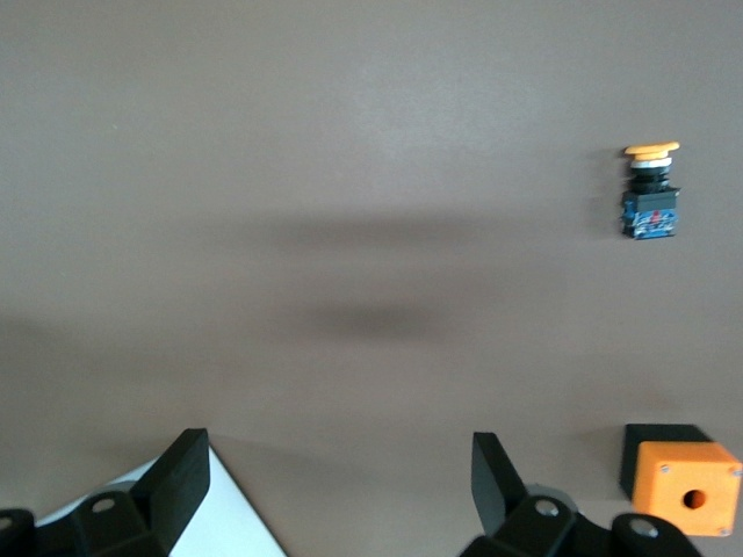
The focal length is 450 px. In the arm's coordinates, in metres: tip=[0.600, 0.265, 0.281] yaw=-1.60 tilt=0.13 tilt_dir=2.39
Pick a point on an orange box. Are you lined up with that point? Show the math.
Orange box: at (686, 493)
Going straight down, the gripper lands at: (385, 279)
Error right in the image ≈ 0.285 m
Error up in the image ≈ -0.196 m
Image right, in the arm's axes = (cos(yaw), sin(yaw)) = (cos(-1.60), sin(-1.60)) = (-0.029, -1.000)
Image up, in the arm's axes = (-sin(yaw), cos(yaw)) = (1.000, -0.029)
Move = error right × image right + error up × image up = 0.285 × (-0.029, -1.000) + (-0.196) × (1.000, -0.029) = (-0.204, -0.279) m
Goal = tip + move = (0.600, 0.265) + (-0.204, -0.279) = (0.396, -0.014) m
Length of the move = √((-0.204)² + (-0.279)²) = 0.346 m
Lined up (within 0.02 m)? 0.346 ≥ 0.02, so no
